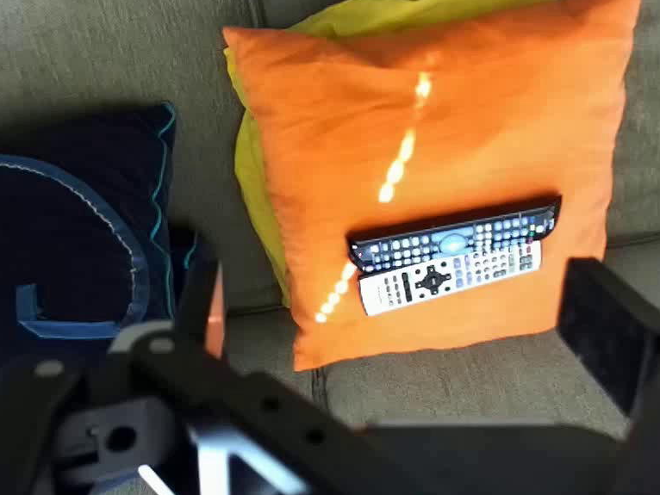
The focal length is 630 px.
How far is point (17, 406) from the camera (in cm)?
9.8
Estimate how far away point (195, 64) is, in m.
0.754
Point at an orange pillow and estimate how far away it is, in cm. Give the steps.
Location: (445, 119)
Edges: (270, 198), (613, 150)
Size in pixels = sqrt((613 - 270)**2 + (198 - 150)**2) = 346 px
Actual size ~ 35.1 cm
Depth = focal length * actual size / size in pixels = 630 * 35.1 / 346 = 63.9 cm
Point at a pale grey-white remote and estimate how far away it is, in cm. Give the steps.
Location: (395, 288)
Edges: (362, 297), (540, 250)
Size in pixels = sqrt((540 - 362)**2 + (297 - 250)**2) = 184 px
Actual size ~ 19.1 cm
Depth = focal length * actual size / size in pixels = 630 * 19.1 / 184 = 65.4 cm
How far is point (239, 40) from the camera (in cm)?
63.9
